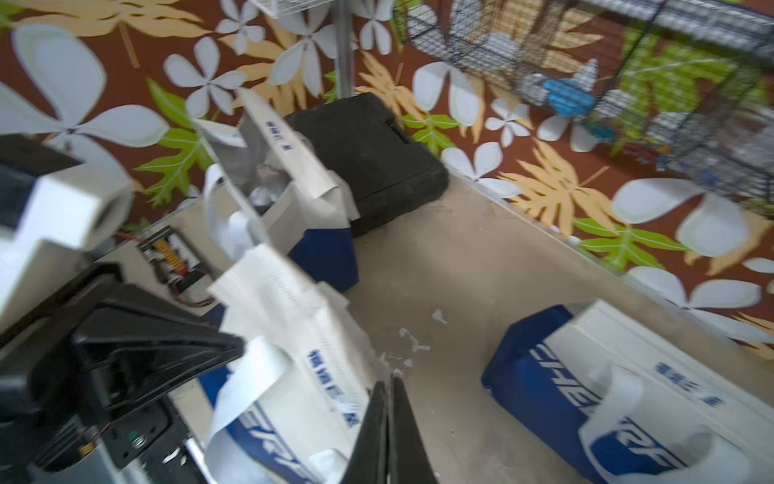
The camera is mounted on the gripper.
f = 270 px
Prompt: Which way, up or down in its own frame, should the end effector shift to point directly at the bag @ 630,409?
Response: Move the gripper down.

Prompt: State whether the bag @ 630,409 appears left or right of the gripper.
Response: It's right for the bag @ 630,409.

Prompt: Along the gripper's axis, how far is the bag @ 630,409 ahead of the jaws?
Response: About 4.1 inches along the axis.

